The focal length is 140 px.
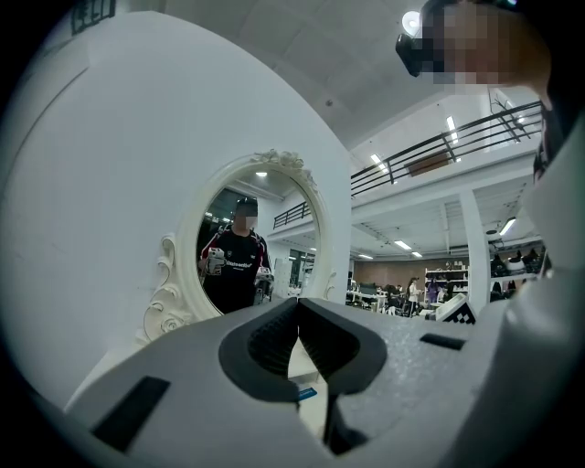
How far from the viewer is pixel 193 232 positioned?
0.32m

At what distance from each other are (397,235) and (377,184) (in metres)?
2.00

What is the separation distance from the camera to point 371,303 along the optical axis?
425.5 cm

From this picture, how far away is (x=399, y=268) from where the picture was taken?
545.5 cm

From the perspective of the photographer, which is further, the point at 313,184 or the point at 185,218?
the point at 313,184

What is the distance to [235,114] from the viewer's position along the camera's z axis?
0.43m

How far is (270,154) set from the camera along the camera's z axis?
1.515 ft

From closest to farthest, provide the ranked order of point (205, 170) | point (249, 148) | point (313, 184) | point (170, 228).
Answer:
1. point (170, 228)
2. point (205, 170)
3. point (249, 148)
4. point (313, 184)

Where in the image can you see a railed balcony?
(457, 142)

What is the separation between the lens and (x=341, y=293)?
0.63m

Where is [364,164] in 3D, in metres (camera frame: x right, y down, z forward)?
(2.723, -2.649, 4.756)

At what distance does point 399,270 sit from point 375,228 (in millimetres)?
3719

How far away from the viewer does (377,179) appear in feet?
9.16

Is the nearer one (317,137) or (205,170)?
(205,170)

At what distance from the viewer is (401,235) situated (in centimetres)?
363.5

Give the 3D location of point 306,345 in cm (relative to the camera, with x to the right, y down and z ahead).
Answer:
(1.0, 9.1, 9.3)

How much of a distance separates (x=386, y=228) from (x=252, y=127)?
395.6 cm

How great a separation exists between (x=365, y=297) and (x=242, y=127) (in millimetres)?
5750
